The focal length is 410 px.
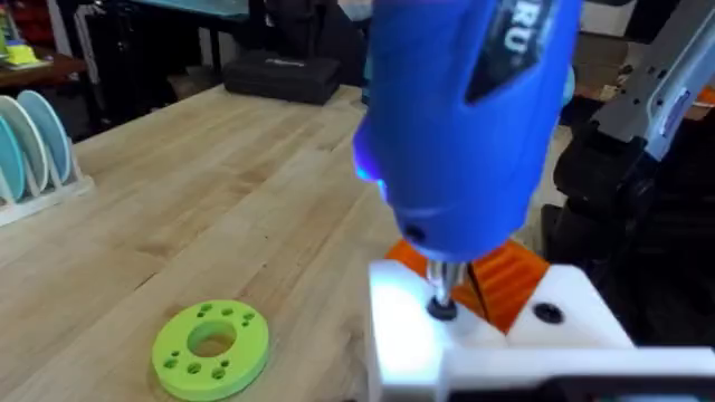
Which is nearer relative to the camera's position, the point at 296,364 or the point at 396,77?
the point at 396,77

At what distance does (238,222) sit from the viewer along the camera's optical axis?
49.7cm

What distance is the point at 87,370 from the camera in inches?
12.54

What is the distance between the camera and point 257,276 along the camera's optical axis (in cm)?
42.0

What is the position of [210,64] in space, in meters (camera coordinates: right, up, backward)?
(-1.004, 0.983, -2.837)

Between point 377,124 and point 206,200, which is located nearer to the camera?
point 377,124

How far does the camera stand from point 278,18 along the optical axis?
1646 millimetres

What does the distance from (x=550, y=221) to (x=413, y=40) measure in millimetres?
501

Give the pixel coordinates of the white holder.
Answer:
(492, 336)

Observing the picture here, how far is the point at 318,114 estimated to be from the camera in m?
0.829

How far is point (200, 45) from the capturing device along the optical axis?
106.18 inches

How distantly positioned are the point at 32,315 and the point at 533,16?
444 millimetres

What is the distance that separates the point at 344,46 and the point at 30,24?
9.541ft

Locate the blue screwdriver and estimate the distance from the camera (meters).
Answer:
(469, 124), 0.100 meters

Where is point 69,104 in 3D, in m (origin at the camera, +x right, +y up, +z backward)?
(-2.030, 0.718, -2.899)

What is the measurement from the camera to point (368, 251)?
46.8cm

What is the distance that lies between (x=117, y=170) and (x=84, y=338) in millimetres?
310

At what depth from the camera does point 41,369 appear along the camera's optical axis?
0.317 meters

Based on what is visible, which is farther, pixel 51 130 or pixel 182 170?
pixel 182 170
